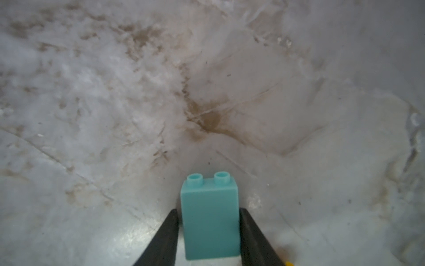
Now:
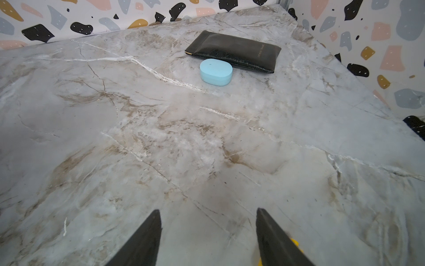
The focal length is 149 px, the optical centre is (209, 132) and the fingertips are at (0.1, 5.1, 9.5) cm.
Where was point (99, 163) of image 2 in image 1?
out of view
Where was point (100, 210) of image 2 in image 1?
out of view
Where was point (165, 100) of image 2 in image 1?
out of view
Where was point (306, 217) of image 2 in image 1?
[322, 227]
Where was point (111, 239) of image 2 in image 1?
out of view
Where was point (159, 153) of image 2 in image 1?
[33, 108]
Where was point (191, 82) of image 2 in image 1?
out of view
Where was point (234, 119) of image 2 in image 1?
[219, 6]
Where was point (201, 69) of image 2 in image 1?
out of view
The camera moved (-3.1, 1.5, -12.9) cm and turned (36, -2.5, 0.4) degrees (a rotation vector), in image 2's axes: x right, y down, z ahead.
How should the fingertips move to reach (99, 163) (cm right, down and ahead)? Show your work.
Match in image 1: out of view, so can't triangulate
Estimated depth ~ 20.8 cm
Right of the camera ~ -15.4 cm
Down from the camera ~ 4.0 cm
From the fingertips = (right, down, depth) - fingertips = (-15.4, 4.0, 20.8) - (0.1, 5.1, 9.5) = (-15.5, -1.1, 11.3) cm
Is that point where the fingertips would close? no
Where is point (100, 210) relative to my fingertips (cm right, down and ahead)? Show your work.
Match in image 1: out of view, so can't triangulate
Estimated depth ~ 18.0 cm
Right of the camera ~ -13.1 cm
Down from the camera ~ 8.8 cm
From the fingertips = (right, down, depth) - fingertips = (-13.1, 8.8, 18.0) - (0.1, 5.1, 9.5) = (-13.2, 3.7, 8.5) cm
Is that point where the fingertips would close? no
